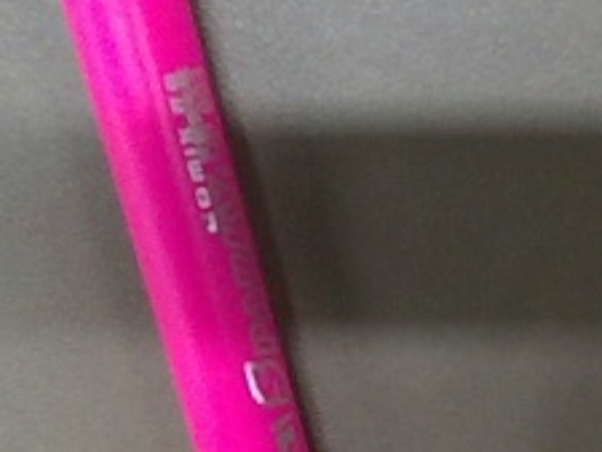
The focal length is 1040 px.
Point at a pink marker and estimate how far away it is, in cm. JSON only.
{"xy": [196, 284], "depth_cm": 13.8}
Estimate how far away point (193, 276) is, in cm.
13.7
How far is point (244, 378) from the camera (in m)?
0.14
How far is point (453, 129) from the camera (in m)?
0.14
